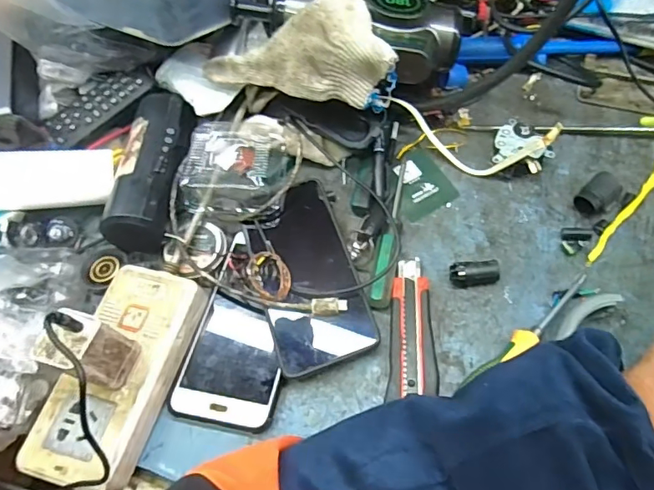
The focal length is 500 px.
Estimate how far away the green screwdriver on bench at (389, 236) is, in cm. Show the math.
Edge pixels: (404, 160), (379, 308)
Real size ~ 13.0 cm
Size in pixels = sqrt((404 - 379)**2 + (308 - 160)**2) = 150 px
Depth = focal length * real size / size in pixels = 500 * 13.0 / 150 = 43.3 cm
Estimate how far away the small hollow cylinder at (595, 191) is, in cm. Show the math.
Edge pixels: (579, 213), (616, 177)
Real size ~ 4.5 cm
Size in pixels = sqrt((616 - 579)**2 + (213 - 177)**2) = 52 px
Depth = focal length * real size / size in pixels = 500 * 4.5 / 52 = 43.3 cm
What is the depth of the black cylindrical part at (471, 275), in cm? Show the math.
Edge pixels: (449, 275), (500, 272)
Real size ~ 4.2 cm
Size in pixels = sqrt((500 - 449)**2 + (275 - 272)**2) = 51 px
Depth = focal length * real size / size in pixels = 500 * 4.2 / 51 = 41.2 cm
